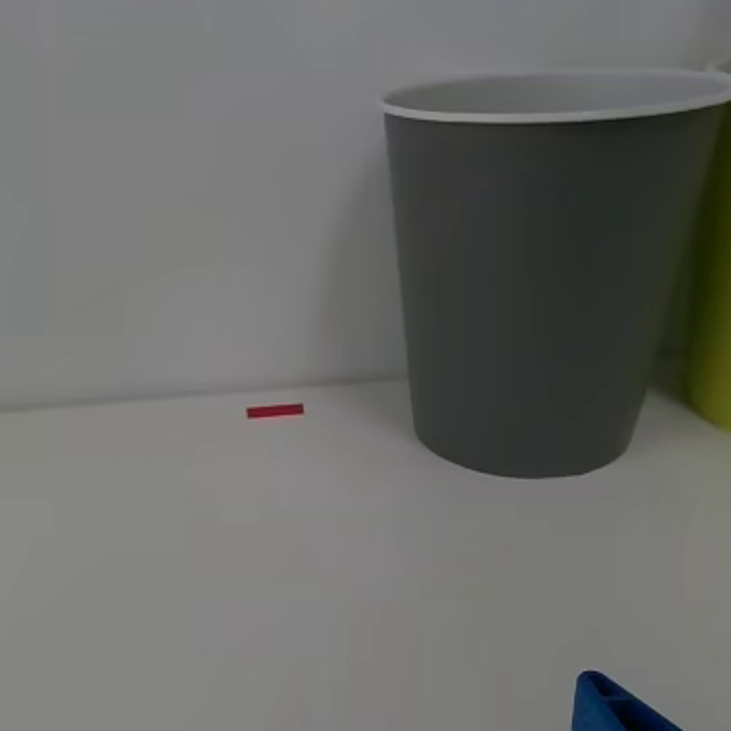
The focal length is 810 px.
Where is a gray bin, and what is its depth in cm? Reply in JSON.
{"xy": [546, 283], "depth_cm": 44.8}
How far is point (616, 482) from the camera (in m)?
0.523
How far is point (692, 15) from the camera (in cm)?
56.4
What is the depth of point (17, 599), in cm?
45.7
